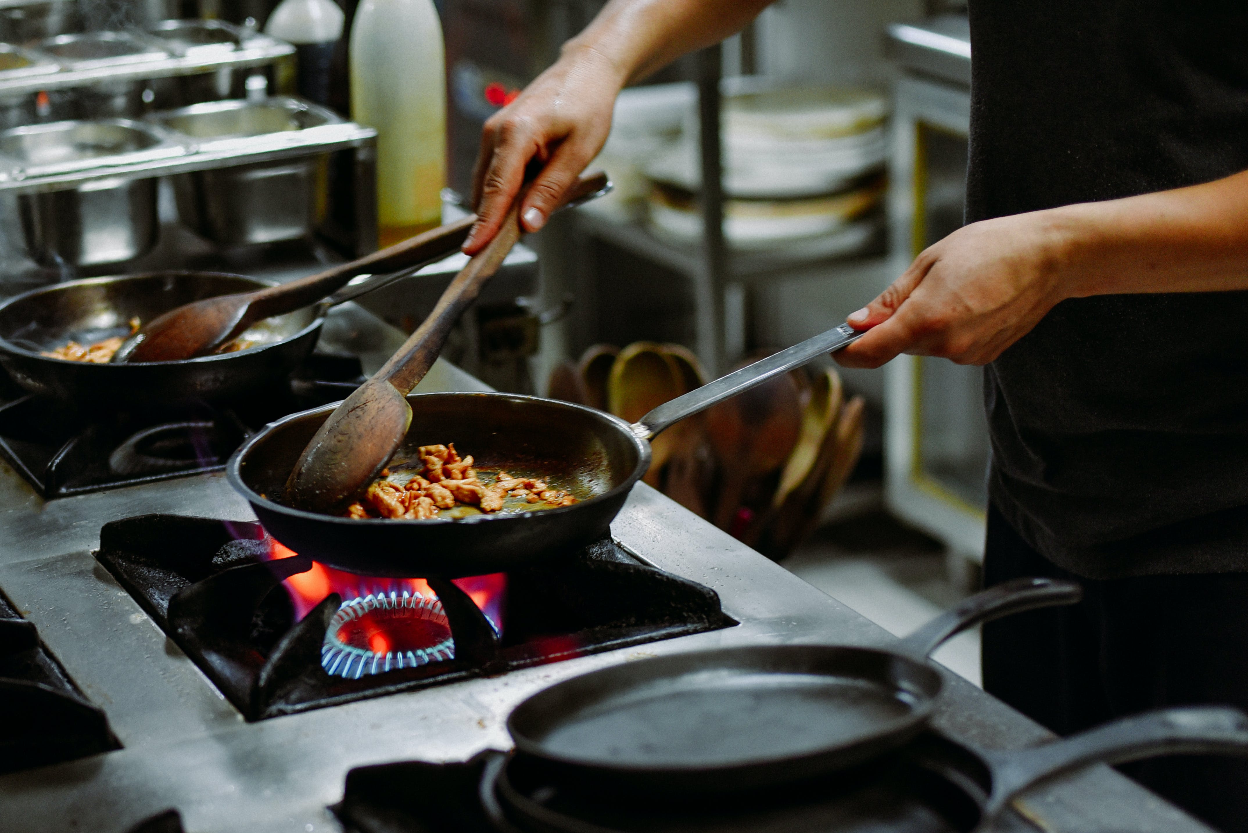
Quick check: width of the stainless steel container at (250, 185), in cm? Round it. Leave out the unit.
15
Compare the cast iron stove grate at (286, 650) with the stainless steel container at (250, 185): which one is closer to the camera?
cast iron stove grate
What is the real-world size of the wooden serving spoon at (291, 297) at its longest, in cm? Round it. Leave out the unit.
37
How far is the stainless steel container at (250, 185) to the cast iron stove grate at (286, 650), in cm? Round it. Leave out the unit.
69
